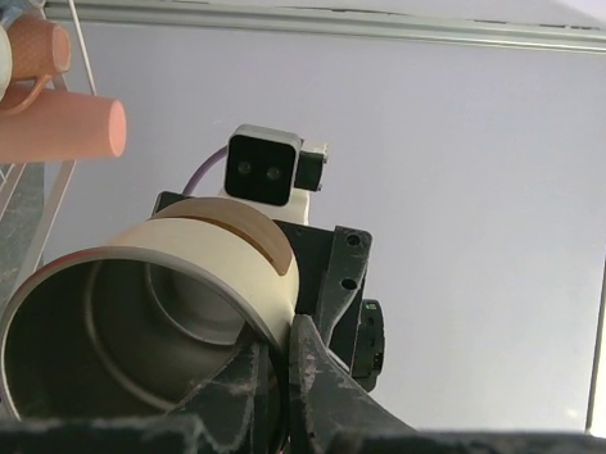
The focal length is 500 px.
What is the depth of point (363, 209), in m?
0.83
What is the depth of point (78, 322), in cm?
15.5
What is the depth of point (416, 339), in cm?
85.6
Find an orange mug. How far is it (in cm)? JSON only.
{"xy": [41, 46], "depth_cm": 45.7}
